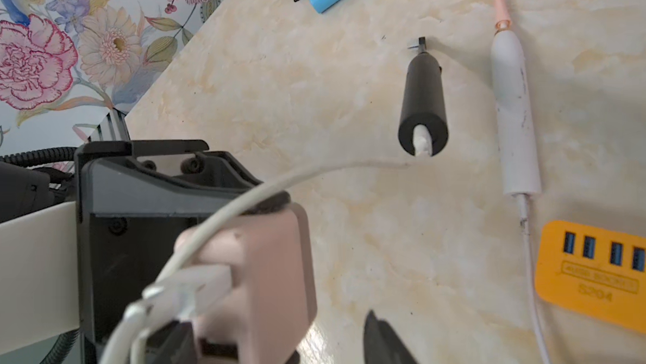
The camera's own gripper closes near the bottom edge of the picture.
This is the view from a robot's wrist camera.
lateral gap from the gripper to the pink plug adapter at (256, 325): left by 0.007 m
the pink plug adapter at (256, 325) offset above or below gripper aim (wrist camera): up by 0.008 m
